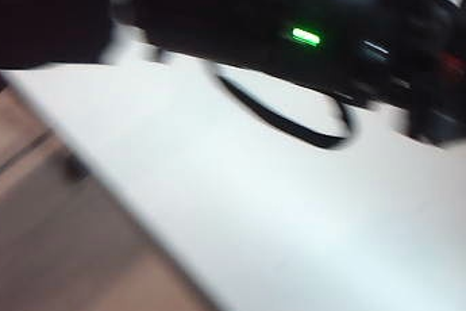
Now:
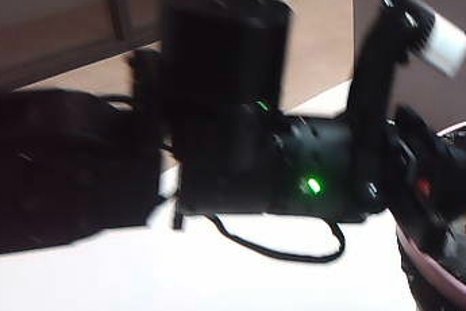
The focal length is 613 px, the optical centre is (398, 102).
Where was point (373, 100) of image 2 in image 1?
moved
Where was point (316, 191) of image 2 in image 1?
moved
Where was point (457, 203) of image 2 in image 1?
moved
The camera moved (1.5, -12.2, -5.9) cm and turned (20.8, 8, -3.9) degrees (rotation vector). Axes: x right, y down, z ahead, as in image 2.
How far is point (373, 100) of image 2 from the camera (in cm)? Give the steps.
Same point in image 1: it moved, so can't triangulate
Estimated depth ≈ 33.2 cm
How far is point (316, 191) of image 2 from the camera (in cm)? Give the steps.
Same point in image 1: it moved, so can't triangulate
Estimated depth ≈ 31.5 cm
